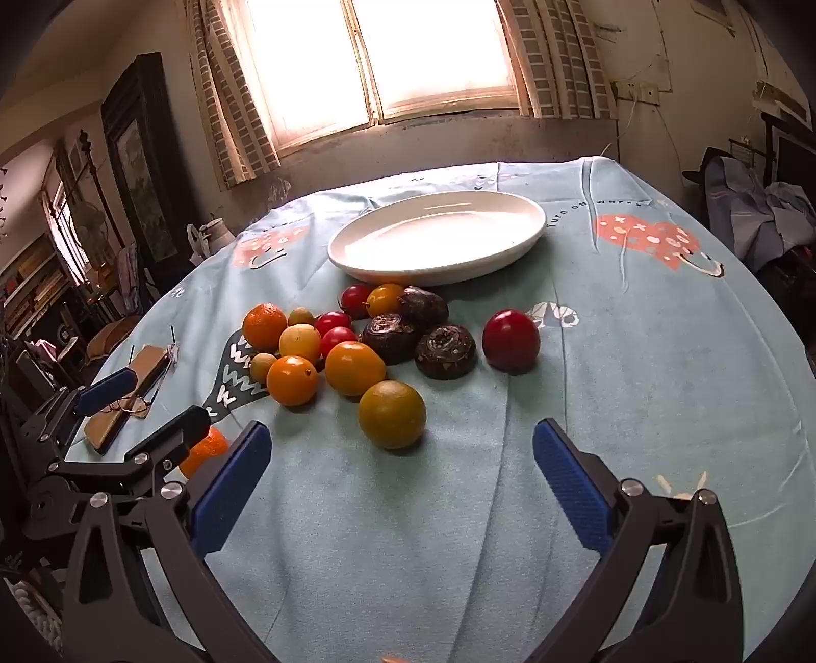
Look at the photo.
Can I get the width of the yellow-green fruit @ x=391, y=413? Give it in mm.
Answer: Close to 40 mm.
Taking depth into account, what's the distance between the yellow-green fruit @ x=391, y=413 and the soft red fruit @ x=510, y=339? Give it in mm.
Answer: 85 mm
